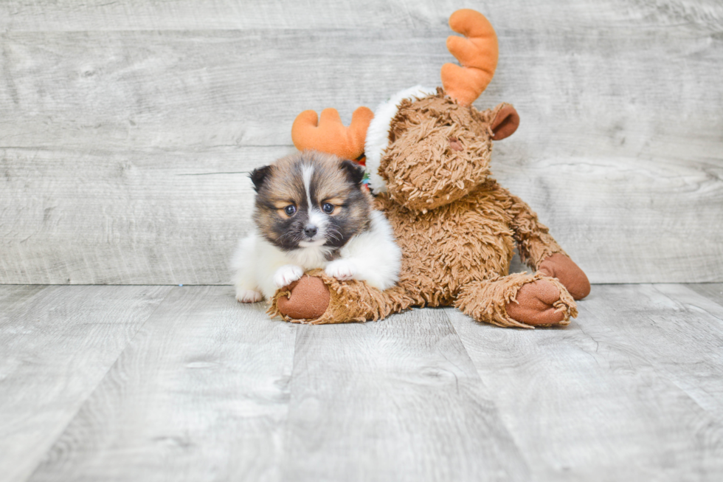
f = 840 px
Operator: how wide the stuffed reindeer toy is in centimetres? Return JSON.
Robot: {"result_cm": 29.6}
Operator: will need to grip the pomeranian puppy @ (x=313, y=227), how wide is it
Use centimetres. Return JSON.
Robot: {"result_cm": 15.9}
